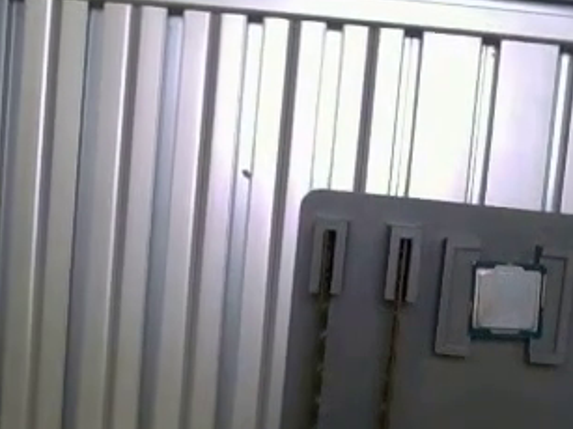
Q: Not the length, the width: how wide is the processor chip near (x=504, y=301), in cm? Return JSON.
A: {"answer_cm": 4}
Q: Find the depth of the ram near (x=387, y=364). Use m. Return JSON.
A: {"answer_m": 0.37}
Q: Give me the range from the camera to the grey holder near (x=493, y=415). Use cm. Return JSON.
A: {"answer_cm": 38}
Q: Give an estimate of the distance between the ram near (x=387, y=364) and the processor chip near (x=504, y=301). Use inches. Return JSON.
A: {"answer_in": 3}
